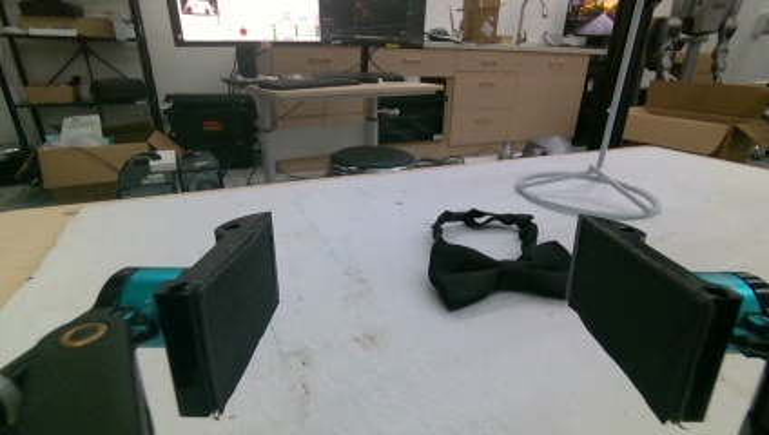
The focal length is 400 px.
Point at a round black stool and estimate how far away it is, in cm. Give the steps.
Position in the image: (363, 158)
Edges: (330, 162), (413, 155)
Span in the image = √((413 - 330)² + (162 - 155)²) = 83 px
Actual span ≈ 30.9 cm
Distance from the camera = focal length · actual span / span in the image = 400 · 30.9 / 83 = 148.9 cm
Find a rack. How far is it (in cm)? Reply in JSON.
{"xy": [20, 106], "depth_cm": 226.7}
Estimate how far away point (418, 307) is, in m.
0.227
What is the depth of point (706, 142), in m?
1.668
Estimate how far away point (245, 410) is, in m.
0.160
